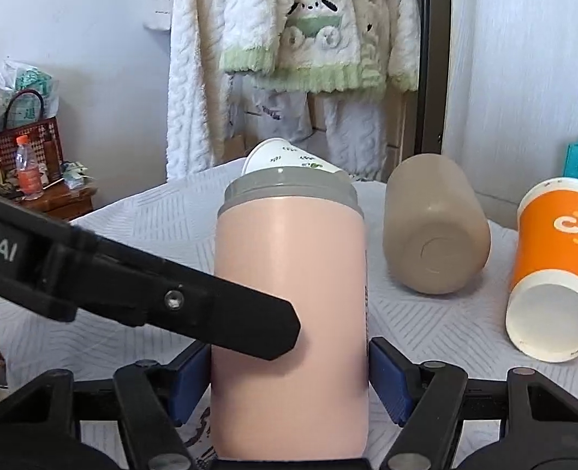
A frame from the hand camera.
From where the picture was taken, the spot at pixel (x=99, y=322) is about 23.8cm away.
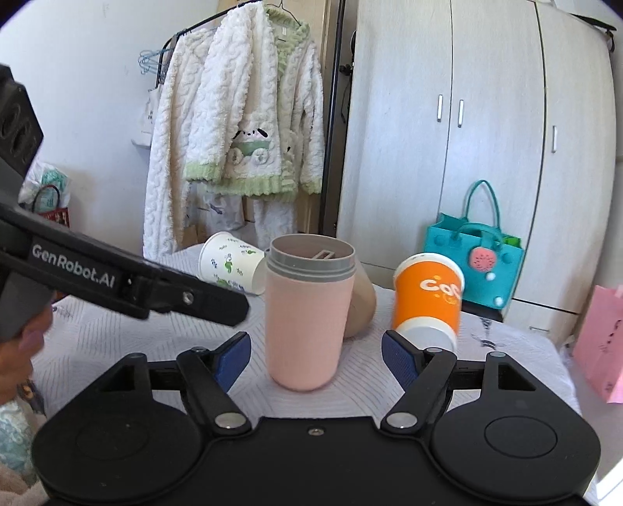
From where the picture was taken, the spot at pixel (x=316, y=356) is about 19.8cm away.
